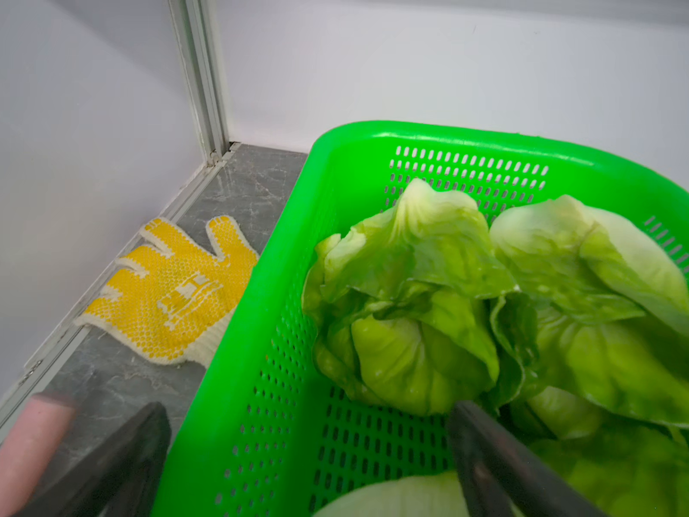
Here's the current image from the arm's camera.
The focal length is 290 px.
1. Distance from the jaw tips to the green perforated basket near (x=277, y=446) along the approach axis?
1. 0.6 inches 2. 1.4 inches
2
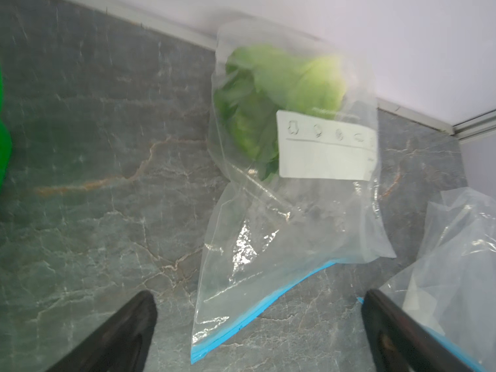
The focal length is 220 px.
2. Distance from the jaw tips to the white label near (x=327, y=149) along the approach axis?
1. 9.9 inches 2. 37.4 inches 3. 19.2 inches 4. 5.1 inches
4
